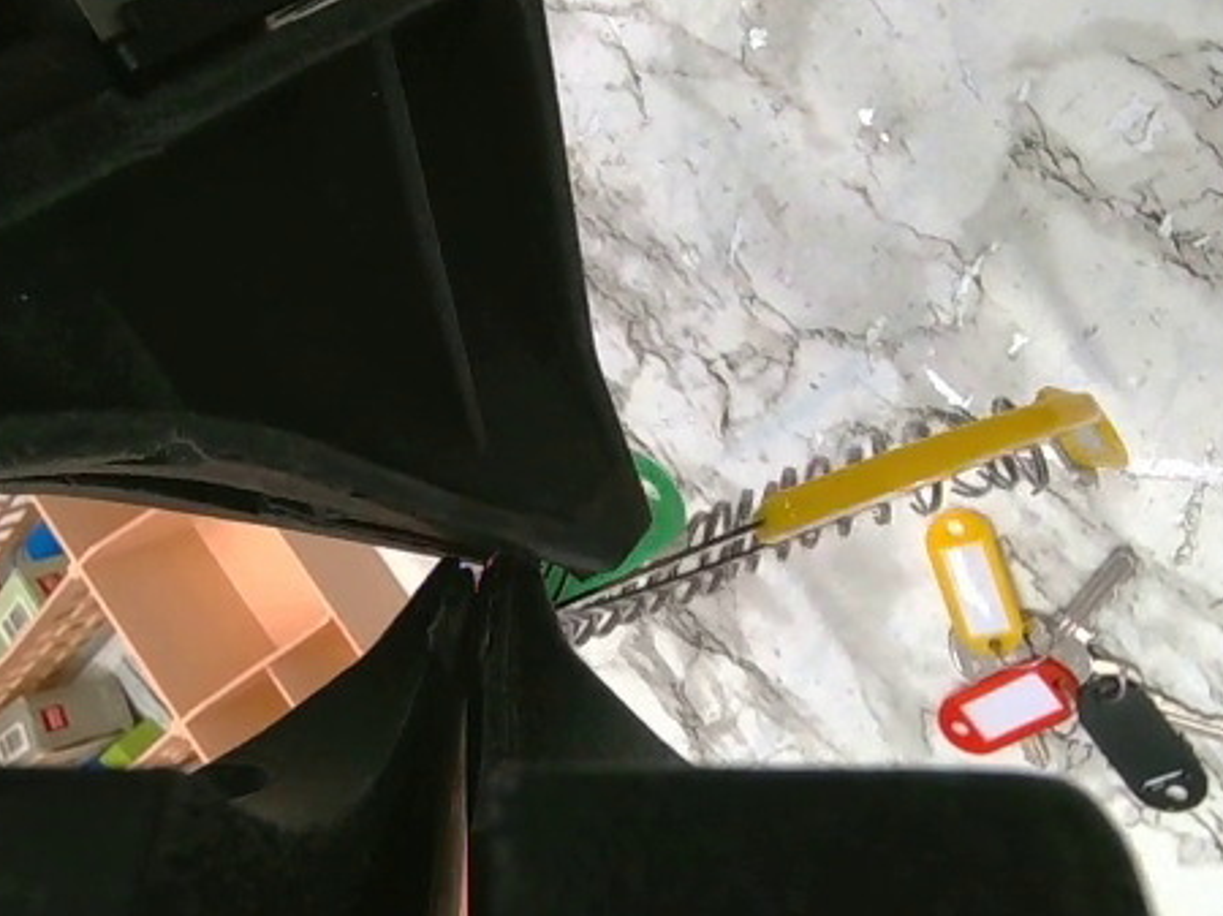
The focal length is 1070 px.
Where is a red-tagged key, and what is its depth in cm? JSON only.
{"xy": [1028, 697], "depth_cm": 34.0}
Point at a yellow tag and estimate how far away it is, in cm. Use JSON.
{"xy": [968, 561], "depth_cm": 34.2}
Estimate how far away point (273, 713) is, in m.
0.47
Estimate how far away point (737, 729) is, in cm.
40.7
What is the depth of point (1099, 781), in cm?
34.2
